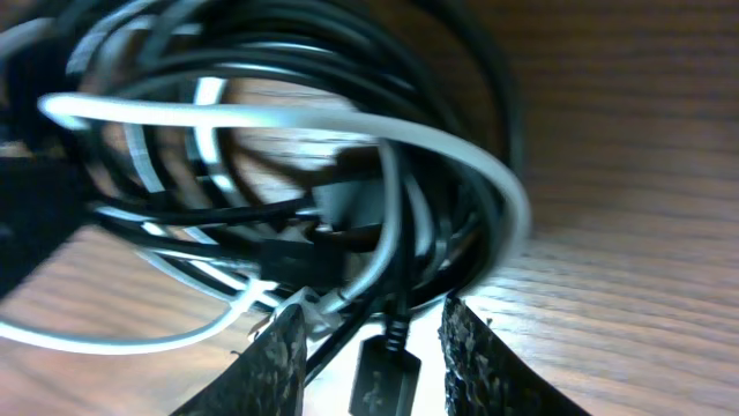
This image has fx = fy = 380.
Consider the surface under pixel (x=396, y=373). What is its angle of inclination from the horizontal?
42 degrees.

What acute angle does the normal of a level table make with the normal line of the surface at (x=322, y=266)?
40 degrees.

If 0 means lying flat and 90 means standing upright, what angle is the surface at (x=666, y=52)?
0 degrees.

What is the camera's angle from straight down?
30 degrees.

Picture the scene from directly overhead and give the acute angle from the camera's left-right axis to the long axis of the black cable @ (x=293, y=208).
2 degrees.

